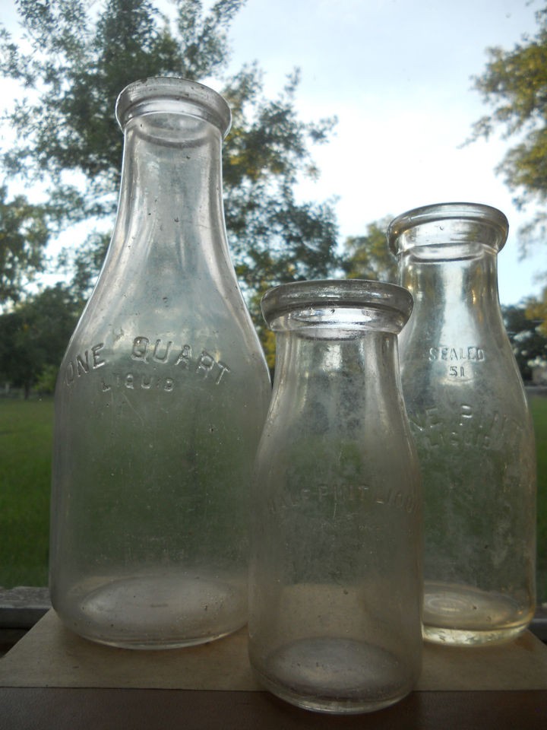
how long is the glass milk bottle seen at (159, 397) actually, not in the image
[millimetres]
About 246mm.
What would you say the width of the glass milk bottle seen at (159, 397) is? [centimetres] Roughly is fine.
About 9cm.
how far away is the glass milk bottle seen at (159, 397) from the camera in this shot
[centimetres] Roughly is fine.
About 39cm.
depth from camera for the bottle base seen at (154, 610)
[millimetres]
About 370mm.
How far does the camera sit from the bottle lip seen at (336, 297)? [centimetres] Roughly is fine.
About 34cm.
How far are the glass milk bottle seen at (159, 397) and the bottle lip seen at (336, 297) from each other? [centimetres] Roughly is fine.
About 10cm.
